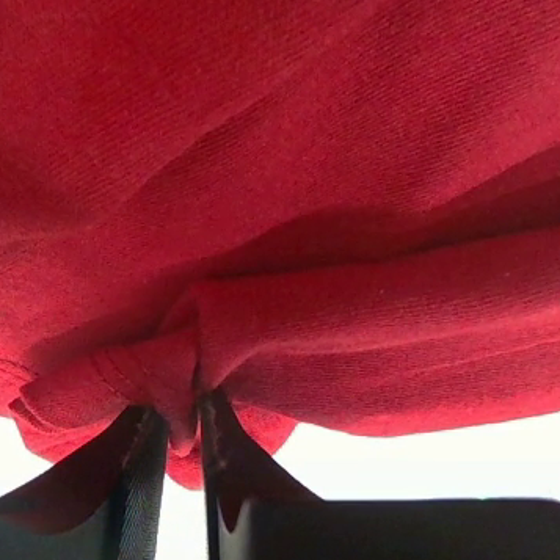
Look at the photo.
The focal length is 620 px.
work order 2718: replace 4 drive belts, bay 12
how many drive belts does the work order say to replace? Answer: it says to replace 4 drive belts.
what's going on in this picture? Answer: a close-up of red fabric with folds in it, bunched up at the tips of a dark gripper against a bright white background.
Measure the gap from the fingertips to the dark red t-shirt located at (207, 170). Answer: about 6.7 centimeters
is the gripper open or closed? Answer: closed, pinching some fabric
